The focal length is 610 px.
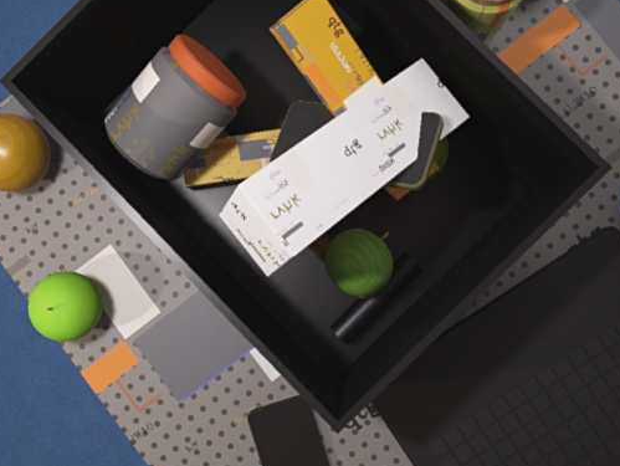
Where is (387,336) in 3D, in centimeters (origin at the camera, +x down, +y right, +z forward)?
(10.4, 7.8, 61.6)

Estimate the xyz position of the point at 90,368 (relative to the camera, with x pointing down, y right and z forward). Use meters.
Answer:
(0.148, -0.241, 0.657)

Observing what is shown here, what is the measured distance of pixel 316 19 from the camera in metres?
0.493

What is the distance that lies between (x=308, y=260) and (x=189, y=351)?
163 mm

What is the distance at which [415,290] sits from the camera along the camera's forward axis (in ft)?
2.134

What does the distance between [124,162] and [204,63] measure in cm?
18.7

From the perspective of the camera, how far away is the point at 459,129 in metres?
0.657

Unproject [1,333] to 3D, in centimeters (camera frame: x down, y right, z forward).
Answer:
(26.6, -81.5, 158.3)

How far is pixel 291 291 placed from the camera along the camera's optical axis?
653 millimetres

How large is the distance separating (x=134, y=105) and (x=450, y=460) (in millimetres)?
469

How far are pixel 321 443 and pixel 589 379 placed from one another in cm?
28.4

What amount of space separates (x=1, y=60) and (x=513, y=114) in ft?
4.984

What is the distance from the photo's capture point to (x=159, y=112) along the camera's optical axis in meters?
0.530

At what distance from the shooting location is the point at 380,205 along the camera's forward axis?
2.151ft

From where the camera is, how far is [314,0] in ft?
1.601

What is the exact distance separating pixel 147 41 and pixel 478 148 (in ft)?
1.193

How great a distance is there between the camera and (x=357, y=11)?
0.637 m

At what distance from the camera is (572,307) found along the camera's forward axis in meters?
0.637
